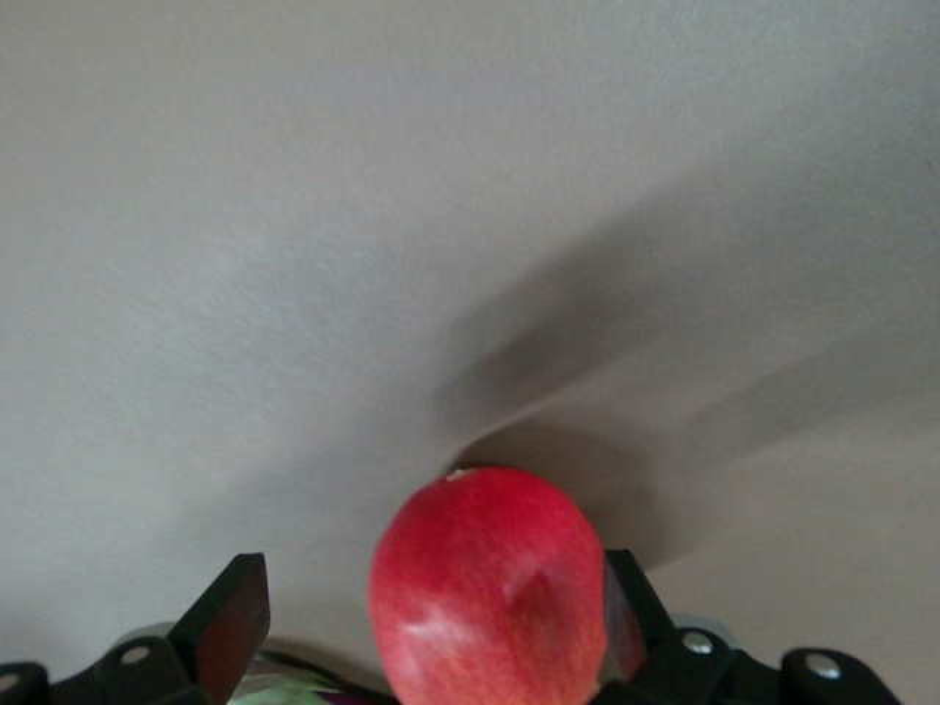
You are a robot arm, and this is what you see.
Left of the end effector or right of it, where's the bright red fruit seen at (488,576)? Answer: right
